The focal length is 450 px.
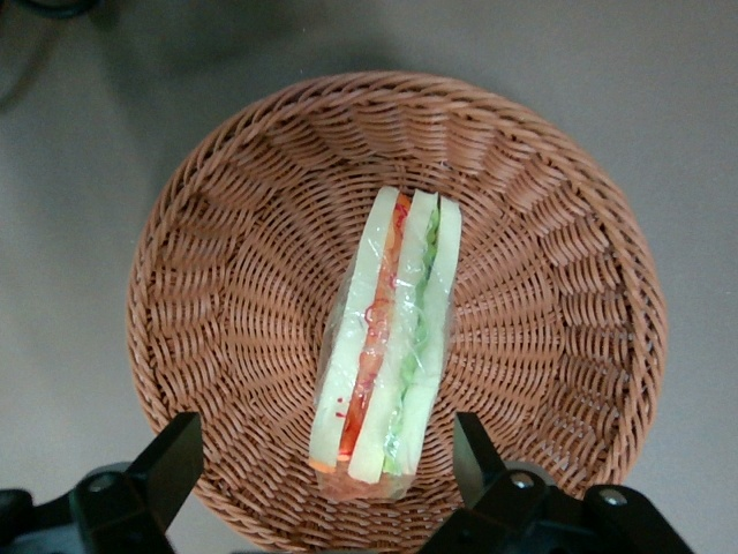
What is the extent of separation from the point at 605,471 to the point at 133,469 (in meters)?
0.23

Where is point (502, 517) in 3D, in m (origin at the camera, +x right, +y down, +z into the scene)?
(0.028, 0.050, 0.096)

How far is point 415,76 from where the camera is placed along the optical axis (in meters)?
0.22

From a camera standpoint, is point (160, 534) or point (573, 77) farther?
point (573, 77)

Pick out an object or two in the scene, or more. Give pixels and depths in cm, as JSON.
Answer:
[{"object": "sandwich", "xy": [390, 334], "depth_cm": 20.1}, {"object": "reddish-brown wicker basket", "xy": [230, 278], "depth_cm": 30.0}]

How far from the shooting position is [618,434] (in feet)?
0.77

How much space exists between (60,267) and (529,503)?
0.35 m

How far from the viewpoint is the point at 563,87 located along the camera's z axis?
0.847 feet

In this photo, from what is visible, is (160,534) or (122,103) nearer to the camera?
(160,534)

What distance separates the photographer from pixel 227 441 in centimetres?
29.9

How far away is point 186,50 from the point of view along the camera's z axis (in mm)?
284

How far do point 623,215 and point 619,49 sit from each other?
0.11m

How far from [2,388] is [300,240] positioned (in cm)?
27.1

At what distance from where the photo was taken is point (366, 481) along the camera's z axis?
0.18 meters

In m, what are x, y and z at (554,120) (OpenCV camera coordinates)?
(0.107, -0.095, 0.261)

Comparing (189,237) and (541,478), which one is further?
(189,237)

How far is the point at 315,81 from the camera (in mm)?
226

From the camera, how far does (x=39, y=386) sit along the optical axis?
340 mm
